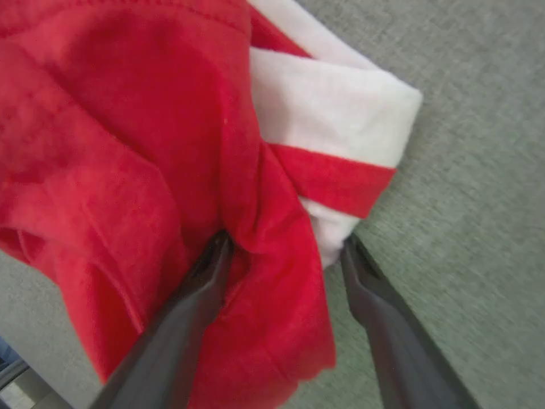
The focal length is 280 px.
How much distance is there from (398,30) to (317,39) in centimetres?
3.0

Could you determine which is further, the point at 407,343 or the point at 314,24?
the point at 314,24

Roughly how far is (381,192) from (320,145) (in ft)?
0.090

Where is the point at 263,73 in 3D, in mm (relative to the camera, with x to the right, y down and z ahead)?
(-3, -46, 97)

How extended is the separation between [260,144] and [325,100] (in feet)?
0.085

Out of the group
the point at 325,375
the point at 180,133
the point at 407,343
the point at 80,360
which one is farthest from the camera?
the point at 80,360

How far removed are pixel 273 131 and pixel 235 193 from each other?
0.026 m

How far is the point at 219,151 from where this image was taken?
0.096 meters

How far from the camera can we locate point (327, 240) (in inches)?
3.96

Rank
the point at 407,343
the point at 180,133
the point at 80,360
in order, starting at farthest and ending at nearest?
the point at 80,360 > the point at 180,133 > the point at 407,343

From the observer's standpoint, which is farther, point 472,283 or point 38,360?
point 38,360

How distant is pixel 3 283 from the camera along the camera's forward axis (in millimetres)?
155

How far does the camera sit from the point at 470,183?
0.318 ft

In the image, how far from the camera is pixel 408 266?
0.104 meters

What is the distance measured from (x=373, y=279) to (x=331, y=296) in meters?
0.034

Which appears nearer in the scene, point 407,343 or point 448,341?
point 407,343

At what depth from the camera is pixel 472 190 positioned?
97mm

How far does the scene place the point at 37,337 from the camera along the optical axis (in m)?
0.157

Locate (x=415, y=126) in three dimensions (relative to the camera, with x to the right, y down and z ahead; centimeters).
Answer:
(5.2, -2.9, 9.9)

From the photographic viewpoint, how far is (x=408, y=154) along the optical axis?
100 millimetres

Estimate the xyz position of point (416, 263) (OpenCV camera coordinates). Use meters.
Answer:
(0.055, 0.023, 0.103)

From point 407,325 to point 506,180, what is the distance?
0.070 m

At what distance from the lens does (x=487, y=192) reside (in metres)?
0.096
